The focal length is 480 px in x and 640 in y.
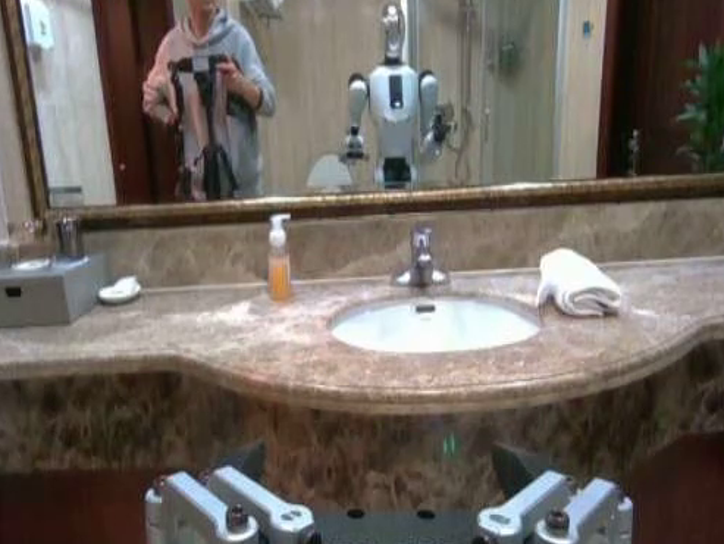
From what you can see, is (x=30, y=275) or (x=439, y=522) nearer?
(x=439, y=522)

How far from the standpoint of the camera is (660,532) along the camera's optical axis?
1070mm

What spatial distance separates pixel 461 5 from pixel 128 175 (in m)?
2.189

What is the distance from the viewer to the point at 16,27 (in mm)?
1074

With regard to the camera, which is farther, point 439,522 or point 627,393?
point 627,393

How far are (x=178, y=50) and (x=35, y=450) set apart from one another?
1.430 metres

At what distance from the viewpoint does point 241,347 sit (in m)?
0.856

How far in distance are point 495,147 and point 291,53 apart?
143.9cm

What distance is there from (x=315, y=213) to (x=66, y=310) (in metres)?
0.562

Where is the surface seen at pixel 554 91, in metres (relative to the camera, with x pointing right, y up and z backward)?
(1.026, 0.719, -2.568)

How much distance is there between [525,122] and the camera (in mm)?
2932

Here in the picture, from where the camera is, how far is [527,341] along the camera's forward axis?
0.822 metres

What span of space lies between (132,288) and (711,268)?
136.8 cm

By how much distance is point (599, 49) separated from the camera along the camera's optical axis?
7.144 feet

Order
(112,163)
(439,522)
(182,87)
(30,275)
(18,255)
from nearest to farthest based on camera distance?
(439,522)
(30,275)
(18,255)
(112,163)
(182,87)

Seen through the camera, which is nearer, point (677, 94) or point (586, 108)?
point (677, 94)

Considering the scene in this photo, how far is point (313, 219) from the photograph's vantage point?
115.6 cm

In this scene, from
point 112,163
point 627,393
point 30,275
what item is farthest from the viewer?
point 112,163

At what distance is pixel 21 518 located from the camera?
1.023m

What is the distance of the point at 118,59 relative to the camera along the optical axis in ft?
6.938

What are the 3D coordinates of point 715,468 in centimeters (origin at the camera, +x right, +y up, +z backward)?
(77.4, -32.2, -103.0)

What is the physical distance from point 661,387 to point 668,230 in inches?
17.12

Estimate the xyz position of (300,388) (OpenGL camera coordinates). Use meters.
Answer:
(-0.096, -0.135, -0.727)
